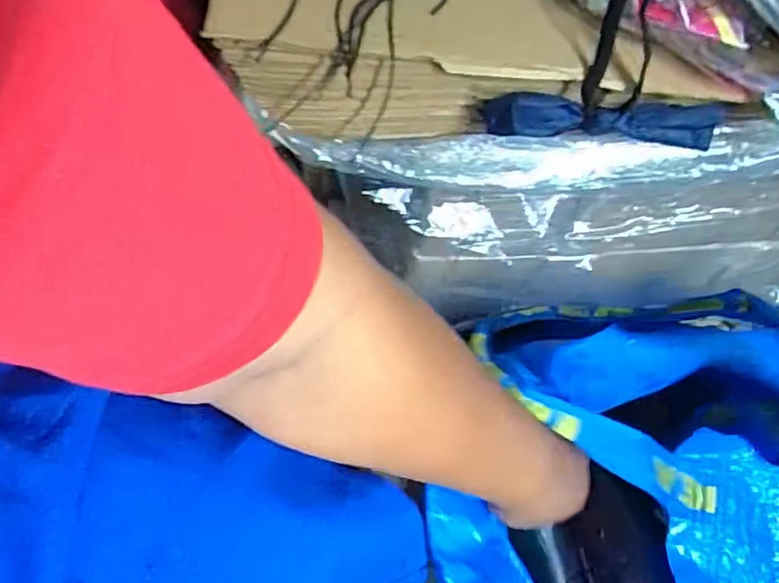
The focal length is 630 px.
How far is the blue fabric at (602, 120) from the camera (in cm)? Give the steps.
Endpoints: (477, 111), (714, 128)
True span: about 11.9 cm
Span in pixels = sqrt((714 - 477)^2 + (128 - 111)^2) = 238 px
Distance from the camera = focal length * true span / span in pixels = 630 * 11.9 / 238 = 31.5 cm
